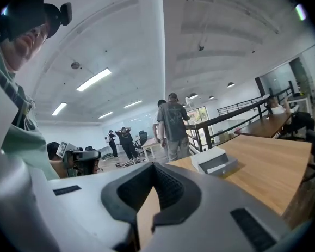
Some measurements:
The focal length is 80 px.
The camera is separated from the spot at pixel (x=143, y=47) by 198 cm.
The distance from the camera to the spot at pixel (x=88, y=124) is 460 cm.
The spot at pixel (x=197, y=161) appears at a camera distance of 54 cm.
